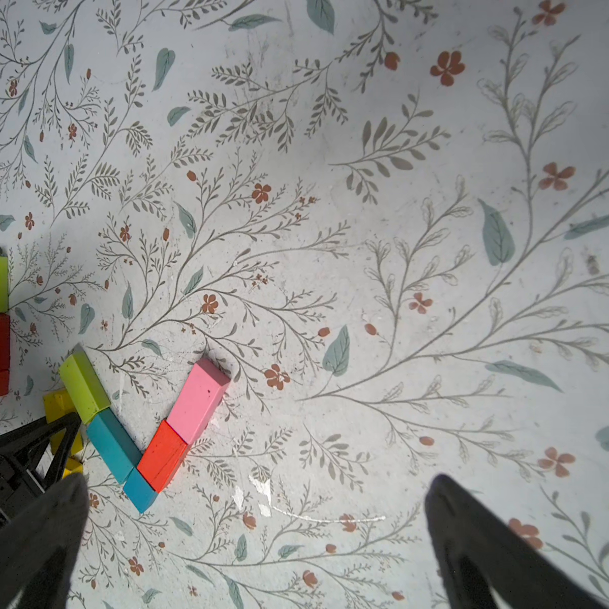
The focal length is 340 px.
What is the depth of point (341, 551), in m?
0.242
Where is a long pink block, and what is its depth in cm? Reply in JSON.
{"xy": [206, 385], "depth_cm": 26.6}
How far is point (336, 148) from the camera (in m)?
0.223
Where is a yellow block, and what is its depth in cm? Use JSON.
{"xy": [57, 400], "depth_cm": 34.5}
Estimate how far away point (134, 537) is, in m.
0.336
